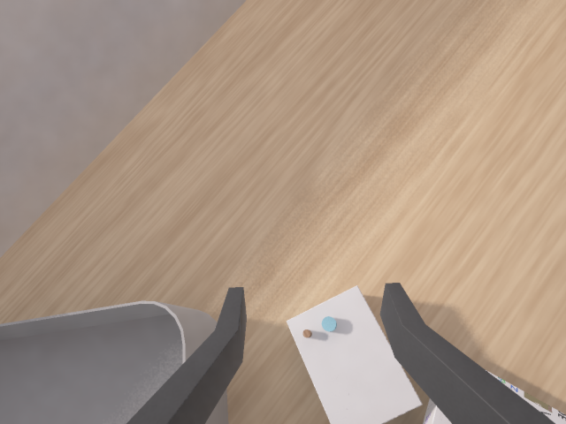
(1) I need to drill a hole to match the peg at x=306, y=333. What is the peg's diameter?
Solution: approximately 5mm
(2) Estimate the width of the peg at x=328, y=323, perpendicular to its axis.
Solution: approximately 9mm
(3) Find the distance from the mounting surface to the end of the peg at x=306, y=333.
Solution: approximately 7mm
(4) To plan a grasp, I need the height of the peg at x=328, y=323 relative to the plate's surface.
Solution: approximately 7mm
